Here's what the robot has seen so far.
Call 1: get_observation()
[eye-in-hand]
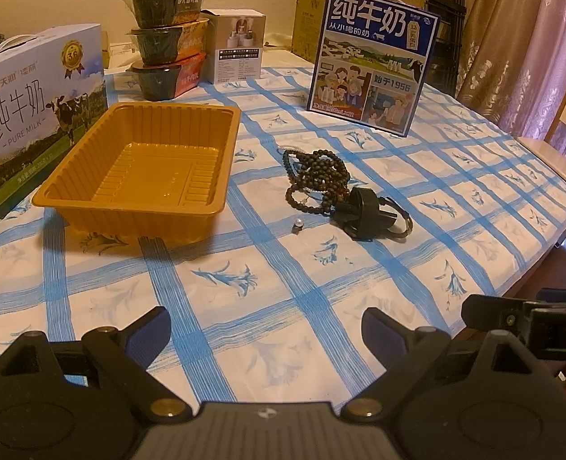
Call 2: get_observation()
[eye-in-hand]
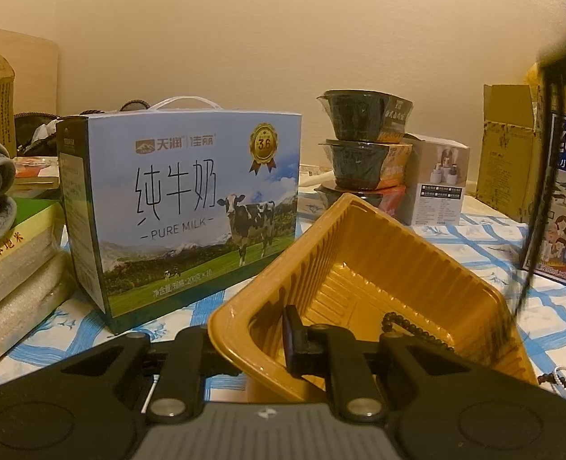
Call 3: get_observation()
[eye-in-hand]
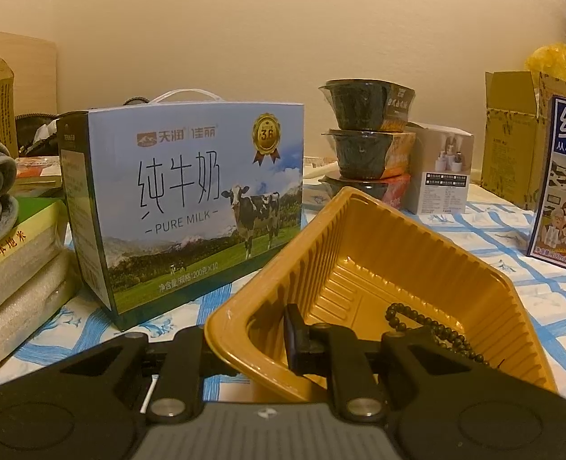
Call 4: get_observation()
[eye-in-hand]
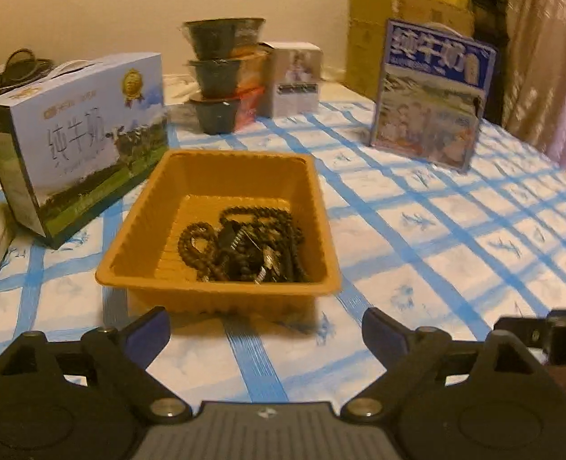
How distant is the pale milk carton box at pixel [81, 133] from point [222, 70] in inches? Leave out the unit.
13.8
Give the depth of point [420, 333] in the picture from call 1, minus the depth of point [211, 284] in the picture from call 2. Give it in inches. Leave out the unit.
-10.6
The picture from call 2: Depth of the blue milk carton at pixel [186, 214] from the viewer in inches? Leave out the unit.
12.3
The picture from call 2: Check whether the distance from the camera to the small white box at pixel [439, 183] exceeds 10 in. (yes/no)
yes
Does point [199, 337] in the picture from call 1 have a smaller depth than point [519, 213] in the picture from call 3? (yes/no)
yes
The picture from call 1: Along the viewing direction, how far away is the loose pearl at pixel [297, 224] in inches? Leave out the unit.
15.5
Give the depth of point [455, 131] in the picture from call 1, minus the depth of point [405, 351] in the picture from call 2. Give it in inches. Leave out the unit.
27.2
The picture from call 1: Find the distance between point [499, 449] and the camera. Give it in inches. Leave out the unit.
1.6
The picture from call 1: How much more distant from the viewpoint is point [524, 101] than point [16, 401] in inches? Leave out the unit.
52.5
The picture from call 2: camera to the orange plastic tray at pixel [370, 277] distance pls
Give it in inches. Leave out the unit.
13.4
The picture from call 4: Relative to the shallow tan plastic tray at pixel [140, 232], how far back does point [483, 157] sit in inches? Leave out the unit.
15.7
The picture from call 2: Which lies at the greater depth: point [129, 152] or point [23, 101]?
point [23, 101]
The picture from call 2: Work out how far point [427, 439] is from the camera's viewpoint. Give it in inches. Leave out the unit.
1.9
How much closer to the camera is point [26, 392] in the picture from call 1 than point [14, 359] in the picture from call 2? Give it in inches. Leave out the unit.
6.6
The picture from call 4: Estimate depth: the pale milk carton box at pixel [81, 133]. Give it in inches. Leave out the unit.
14.3
